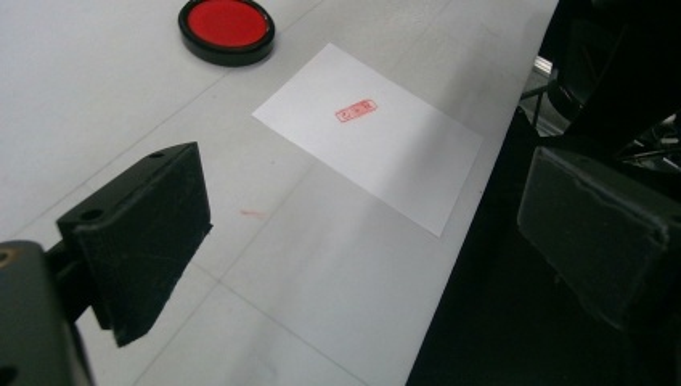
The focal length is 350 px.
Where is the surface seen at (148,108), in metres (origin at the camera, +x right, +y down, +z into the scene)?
(-0.120, -0.053, 0.219)

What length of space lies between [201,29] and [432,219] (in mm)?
209

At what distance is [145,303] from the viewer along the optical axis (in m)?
0.068

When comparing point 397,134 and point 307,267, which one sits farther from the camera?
point 397,134

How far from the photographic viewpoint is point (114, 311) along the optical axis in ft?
0.202

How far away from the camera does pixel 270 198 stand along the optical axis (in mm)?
207

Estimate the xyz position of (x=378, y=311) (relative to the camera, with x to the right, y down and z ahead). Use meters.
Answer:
(0.022, 0.065, 0.190)

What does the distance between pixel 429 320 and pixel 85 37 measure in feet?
0.945

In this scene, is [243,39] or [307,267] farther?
[243,39]

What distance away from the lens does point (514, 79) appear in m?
0.325

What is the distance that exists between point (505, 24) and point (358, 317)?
1.145ft

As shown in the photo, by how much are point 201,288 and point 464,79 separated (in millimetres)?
269

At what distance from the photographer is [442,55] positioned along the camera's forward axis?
0.316 meters

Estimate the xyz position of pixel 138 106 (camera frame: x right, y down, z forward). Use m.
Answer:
(-0.126, -0.054, 0.218)

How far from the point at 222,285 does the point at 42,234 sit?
3.56 inches

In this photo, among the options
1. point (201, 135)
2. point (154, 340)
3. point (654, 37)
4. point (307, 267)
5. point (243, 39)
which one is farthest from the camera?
point (654, 37)

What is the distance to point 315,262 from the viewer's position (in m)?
0.195

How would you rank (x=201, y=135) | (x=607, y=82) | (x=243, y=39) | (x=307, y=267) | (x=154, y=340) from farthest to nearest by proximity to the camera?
1. (x=607, y=82)
2. (x=243, y=39)
3. (x=201, y=135)
4. (x=307, y=267)
5. (x=154, y=340)

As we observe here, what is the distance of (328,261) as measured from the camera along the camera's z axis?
0.645 feet

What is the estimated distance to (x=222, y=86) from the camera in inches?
9.47

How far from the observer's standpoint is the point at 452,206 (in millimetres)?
236

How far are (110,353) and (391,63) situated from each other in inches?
10.68

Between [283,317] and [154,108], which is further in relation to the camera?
[154,108]
